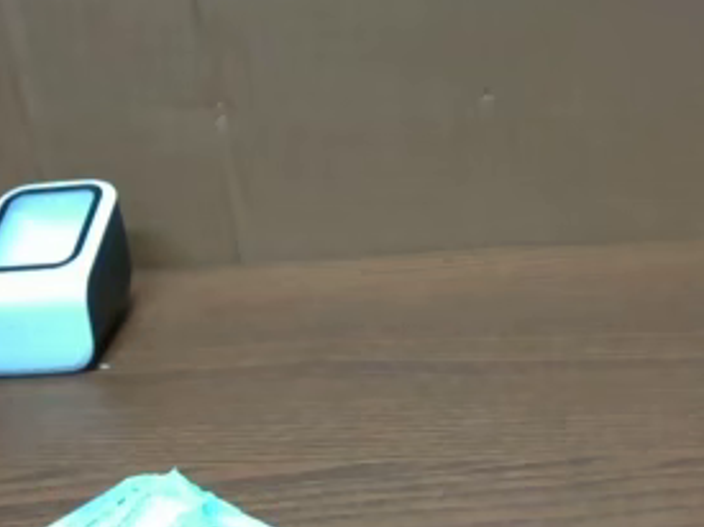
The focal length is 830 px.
(1) Which is farther from the spot the photo was taken from, the spot at <42, 175> or the spot at <129, 520>? Return JSON.
Solution: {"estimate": "spot at <42, 175>"}
(2) As seen in the photo, which lies farther from the camera: the spot at <277, 395> or the spot at <316, 267>? Return JSON.
Solution: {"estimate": "spot at <316, 267>"}
(3) I'm wondering how far the spot at <277, 395> is from the spot at <316, 267>. In inches, please. Return JSON.
Solution: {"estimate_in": 7.0}
